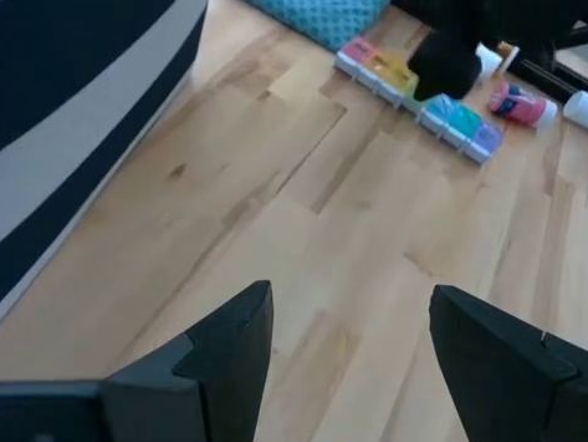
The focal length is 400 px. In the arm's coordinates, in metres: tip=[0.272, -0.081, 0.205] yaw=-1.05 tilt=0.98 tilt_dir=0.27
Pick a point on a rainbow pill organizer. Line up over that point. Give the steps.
Rainbow pill organizer: at (379, 70)
Spot straight below the gripper: (230, 415)
Gap right in the picture ≈ 0.133 m
Gap up in the picture ≈ 0.389 m
Picture right, in the arm's axes = (cos(yaw), sin(yaw)) = (cos(-1.05), sin(-1.05)) = (0.498, -0.867)
Picture up, in the arm's axes = (-sin(yaw), cos(yaw)) = (0.867, 0.498)
Move = gap right * picture right + gap up * picture up = 0.133 * (0.498, -0.867) + 0.389 * (0.867, 0.498) = (0.403, 0.078) m
New position = tip + move = (0.272, -0.081) + (0.403, 0.078) = (0.675, -0.003) m
Distance to move = sqrt(0.403^2 + 0.078^2) = 0.410 m
Lined up to begin with (within 0.02 m)? 0.410 >= 0.02, so no
